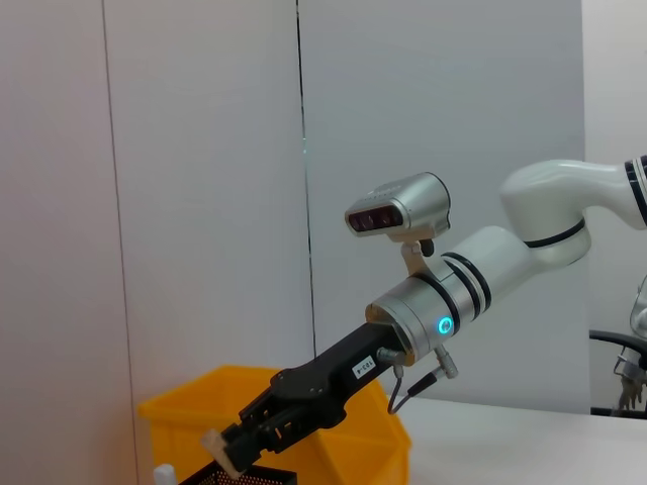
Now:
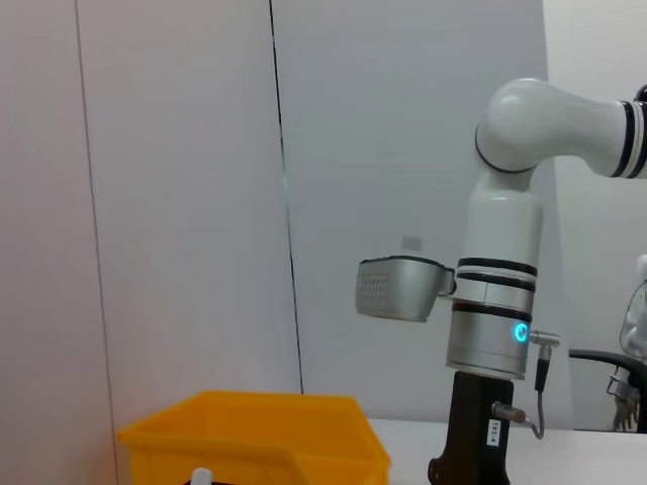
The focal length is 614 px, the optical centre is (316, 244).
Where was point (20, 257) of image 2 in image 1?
[43, 226]
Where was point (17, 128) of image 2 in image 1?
[40, 93]
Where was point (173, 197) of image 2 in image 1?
[194, 167]
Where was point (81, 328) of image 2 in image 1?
[102, 300]
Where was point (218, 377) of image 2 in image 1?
[235, 350]
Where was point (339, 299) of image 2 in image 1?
[356, 275]
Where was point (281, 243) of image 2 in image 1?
[299, 215]
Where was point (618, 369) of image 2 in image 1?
[625, 349]
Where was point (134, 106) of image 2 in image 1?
[158, 72]
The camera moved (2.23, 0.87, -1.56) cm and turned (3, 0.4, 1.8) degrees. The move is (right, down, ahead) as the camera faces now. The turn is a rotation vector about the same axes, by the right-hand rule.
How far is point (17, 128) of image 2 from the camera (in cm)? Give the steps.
Same point in image 1: (40, 93)
Lens distortion: small
Without the rotation = (40, 93) rotated by (-3, -0.4, -1.8) degrees = (34, 135)
Disparity in x = 34 - 17 = 17 px
Pixels from centre = 34 - 316 = -282 px
Depth = (focal length * move right - pixels from centre * move ahead) / disparity = (614 * 2.23 - (-282) * (-1.56)) / 17 = (1369.22 - 439.92) / 17 = 929.3 / 17 = 54.7 cm
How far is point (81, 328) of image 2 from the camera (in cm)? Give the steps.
Same point in image 1: (102, 300)
Lens distortion: small
Without the rotation = (102, 300) rotated by (-3, -0.4, -1.8) degrees = (98, 340)
Disparity in x = 98 - 81 = 17 px
Pixels from centre = 98 - 316 = -218 px
Depth = (focal length * move right - pixels from centre * move ahead) / disparity = (614 * 2.23 - (-218) * (-1.56)) / 17 = (1369.22 - 340.08) / 17 = 1029.14 / 17 = 60.5 cm
